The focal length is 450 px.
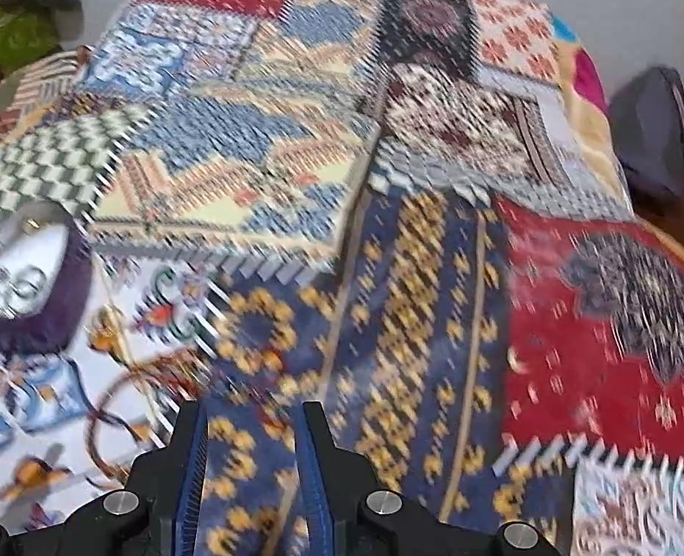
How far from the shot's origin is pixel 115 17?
1.860 feet

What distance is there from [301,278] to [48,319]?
0.138m

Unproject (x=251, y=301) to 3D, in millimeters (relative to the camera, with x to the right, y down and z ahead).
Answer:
(-47, 12, 232)

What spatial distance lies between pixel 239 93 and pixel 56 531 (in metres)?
0.399

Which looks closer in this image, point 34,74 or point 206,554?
point 206,554

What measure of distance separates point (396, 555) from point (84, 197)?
0.307 m

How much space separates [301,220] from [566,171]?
1.128ft

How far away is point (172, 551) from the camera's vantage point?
0.202 ft

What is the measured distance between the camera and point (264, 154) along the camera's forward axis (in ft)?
0.939

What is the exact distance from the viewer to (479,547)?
0.231 feet

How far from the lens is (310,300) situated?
0.231 metres

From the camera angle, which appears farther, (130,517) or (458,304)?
(458,304)

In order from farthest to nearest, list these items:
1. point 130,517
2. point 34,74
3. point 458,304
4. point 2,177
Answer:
1. point 34,74
2. point 2,177
3. point 458,304
4. point 130,517

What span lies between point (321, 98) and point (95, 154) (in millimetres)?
220

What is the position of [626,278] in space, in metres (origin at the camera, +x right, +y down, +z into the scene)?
(0.157, -0.003, 0.212)

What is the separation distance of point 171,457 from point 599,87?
30.01 inches

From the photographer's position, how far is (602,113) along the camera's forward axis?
1.890 feet

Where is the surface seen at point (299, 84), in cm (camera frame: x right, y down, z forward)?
(-4.3, -23.4, 51.5)

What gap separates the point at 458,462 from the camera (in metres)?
0.176

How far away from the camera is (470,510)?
15.4 centimetres

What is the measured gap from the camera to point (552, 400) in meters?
0.176

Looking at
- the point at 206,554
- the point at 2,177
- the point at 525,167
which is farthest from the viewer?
the point at 525,167

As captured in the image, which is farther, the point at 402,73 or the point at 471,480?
the point at 402,73
